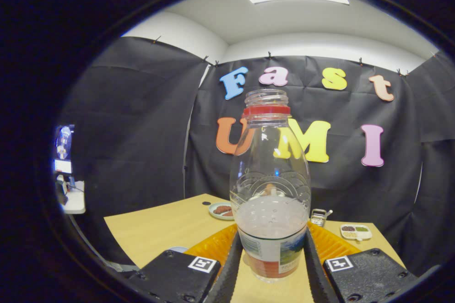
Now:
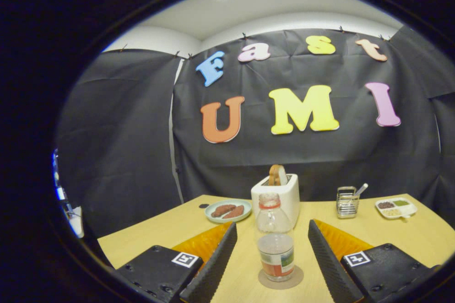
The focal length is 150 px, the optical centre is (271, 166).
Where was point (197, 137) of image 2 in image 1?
[209, 143]
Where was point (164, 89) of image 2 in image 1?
[188, 92]
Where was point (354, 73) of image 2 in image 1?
[356, 113]
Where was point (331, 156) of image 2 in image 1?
[315, 183]
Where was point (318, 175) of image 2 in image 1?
hidden
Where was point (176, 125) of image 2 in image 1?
[193, 128]
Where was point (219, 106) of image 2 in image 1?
[234, 122]
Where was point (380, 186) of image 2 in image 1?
[353, 213]
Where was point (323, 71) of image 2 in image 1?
[329, 107]
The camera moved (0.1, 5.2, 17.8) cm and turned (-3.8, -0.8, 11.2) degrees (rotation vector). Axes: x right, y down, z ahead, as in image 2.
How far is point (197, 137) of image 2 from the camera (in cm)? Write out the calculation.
Match in image 1: (209, 143)
Lens distortion: too large to triangulate
Depth by eye ≈ 89.8 cm
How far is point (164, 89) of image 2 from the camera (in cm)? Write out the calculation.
Match in image 1: (188, 92)
Lens distortion: too large to triangulate
Depth by eye ≈ 84.7 cm
